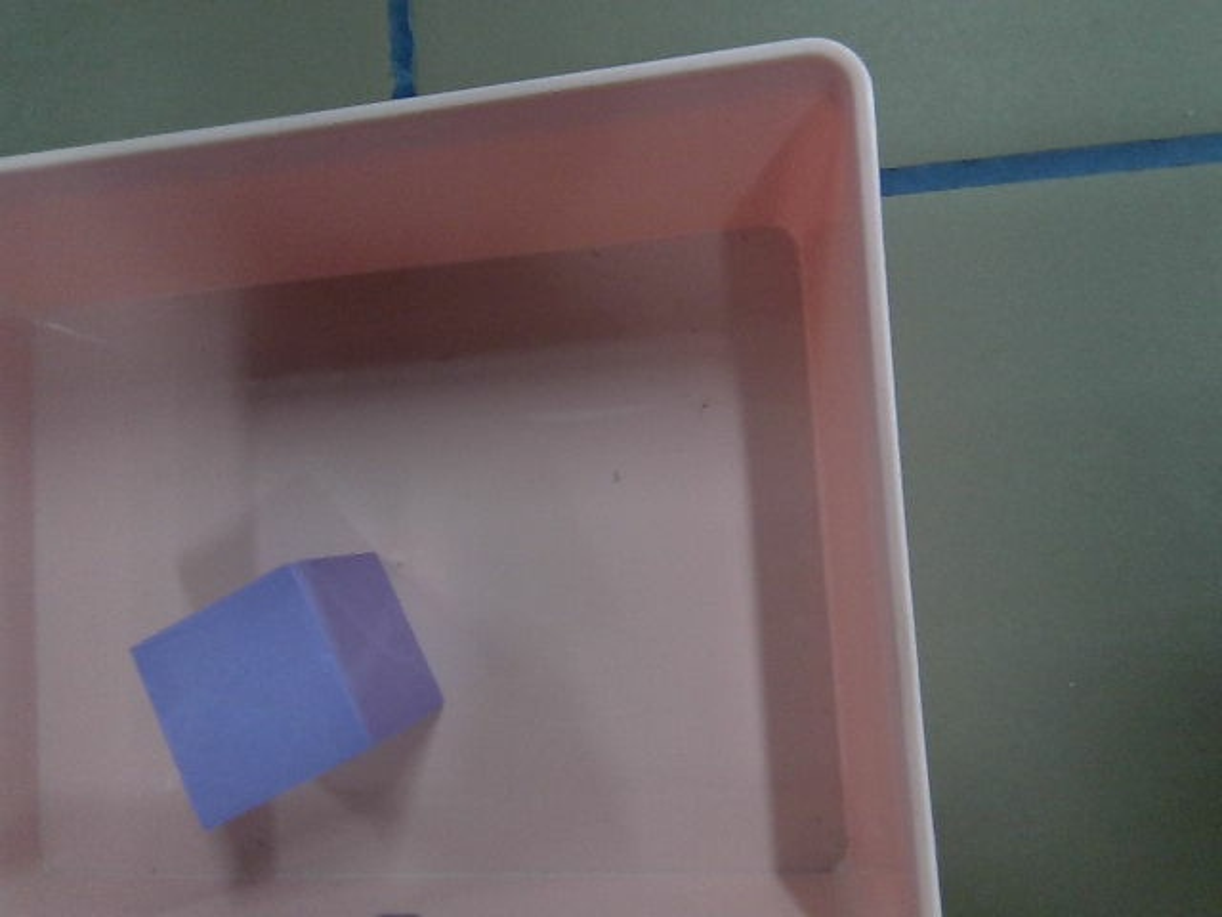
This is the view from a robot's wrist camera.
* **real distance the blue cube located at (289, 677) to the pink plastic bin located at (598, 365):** 145mm.
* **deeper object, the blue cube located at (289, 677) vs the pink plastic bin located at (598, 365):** The pink plastic bin.
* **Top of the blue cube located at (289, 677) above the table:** 64mm.
